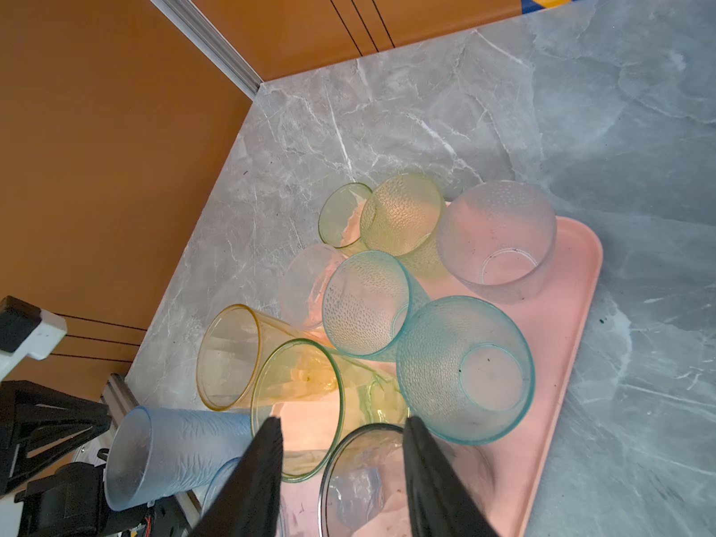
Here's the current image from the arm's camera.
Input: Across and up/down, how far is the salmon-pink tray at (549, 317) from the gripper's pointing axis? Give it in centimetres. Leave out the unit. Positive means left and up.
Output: -17, -7
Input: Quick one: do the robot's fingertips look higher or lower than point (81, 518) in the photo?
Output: higher
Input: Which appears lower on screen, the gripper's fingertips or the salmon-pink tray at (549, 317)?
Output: the gripper's fingertips
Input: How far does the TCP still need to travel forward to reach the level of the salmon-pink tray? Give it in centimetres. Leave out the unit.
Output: 15
